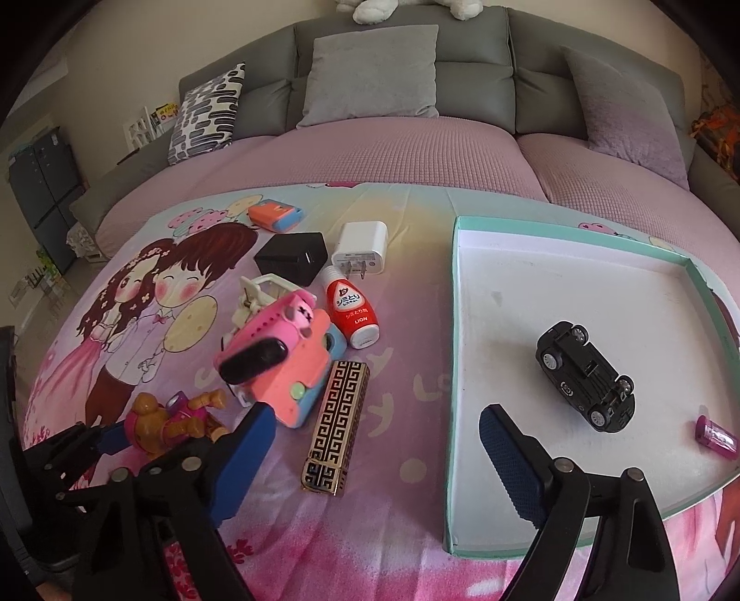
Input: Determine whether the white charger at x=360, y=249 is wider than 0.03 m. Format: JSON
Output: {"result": true}
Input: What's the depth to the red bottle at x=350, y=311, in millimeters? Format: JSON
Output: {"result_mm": 187}
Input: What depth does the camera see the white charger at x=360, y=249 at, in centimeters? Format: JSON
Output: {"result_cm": 21.9}
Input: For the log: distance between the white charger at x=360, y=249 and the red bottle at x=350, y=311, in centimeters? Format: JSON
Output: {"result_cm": 6.0}
